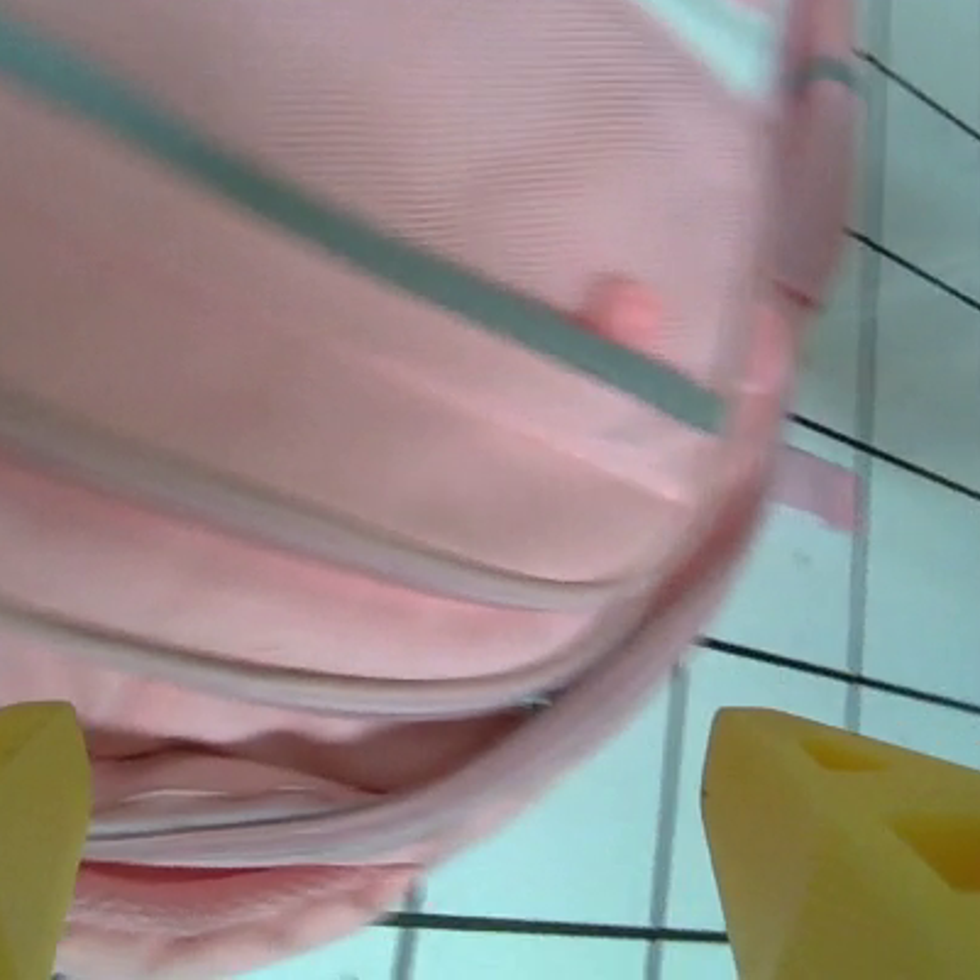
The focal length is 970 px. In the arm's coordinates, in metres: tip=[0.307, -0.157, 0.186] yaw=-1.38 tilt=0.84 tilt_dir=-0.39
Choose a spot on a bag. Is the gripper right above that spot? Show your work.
Bag: at (218, 270)
Going straight down, the gripper lands at: (118, 686)
Gap right in the image: about 0.007 m
Gap up in the image: about 0.071 m
Image right, in the arm's axes = (cos(yaw), sin(yaw)) = (cos(-1.38), sin(-1.38)) = (0.190, -0.982)
Image up, in the arm's axes = (-sin(yaw), cos(yaw)) = (0.982, 0.190)
Move = gap right * image right + gap up * image up = 0.007 * (0.190, -0.982) + 0.071 * (0.982, 0.190) = (0.071, 0.007) m
New position = tip + move = (0.307, -0.157) + (0.071, 0.007) = (0.378, -0.150) m
Length of the move = sqrt(0.071^2 + 0.007^2) = 0.071 m
Lined up (within 0.02 m)? 0.071 >= 0.02, so no
